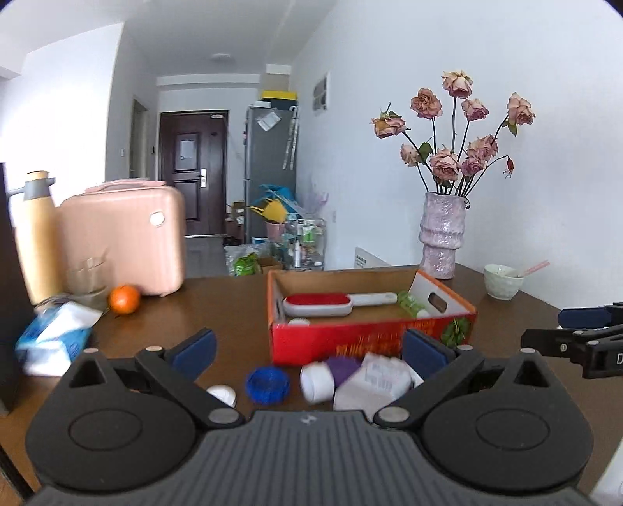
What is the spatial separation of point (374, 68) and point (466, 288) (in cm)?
138.2

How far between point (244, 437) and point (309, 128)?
9.643ft

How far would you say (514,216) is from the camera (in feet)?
2.35

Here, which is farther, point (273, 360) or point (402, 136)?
point (402, 136)

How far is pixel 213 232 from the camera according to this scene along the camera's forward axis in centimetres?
480.7

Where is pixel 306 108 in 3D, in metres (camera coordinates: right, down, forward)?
(-0.045, -1.550, 2.698)

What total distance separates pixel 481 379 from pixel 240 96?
516.6 centimetres

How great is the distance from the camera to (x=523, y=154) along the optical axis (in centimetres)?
64.4

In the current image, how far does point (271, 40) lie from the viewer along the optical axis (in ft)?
8.88

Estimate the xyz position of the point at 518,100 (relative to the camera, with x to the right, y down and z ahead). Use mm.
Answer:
(505, -386, 491)

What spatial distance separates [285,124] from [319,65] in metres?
0.88

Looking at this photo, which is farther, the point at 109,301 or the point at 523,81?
the point at 523,81

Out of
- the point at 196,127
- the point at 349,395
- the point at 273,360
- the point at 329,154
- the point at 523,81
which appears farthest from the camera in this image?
the point at 196,127

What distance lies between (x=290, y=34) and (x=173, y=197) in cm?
300.9

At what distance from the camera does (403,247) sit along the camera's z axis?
1.36m

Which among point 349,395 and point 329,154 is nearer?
point 349,395

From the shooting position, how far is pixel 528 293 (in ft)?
2.21

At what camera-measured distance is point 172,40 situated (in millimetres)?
2408

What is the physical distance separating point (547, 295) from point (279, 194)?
8.181ft

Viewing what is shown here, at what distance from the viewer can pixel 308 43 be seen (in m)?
2.52

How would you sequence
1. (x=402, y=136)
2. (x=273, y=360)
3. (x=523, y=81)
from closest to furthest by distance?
(x=273, y=360) < (x=523, y=81) < (x=402, y=136)

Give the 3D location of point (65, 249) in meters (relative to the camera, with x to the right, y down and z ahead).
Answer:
(-0.536, -0.022, 0.467)

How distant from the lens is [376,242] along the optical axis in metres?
1.62
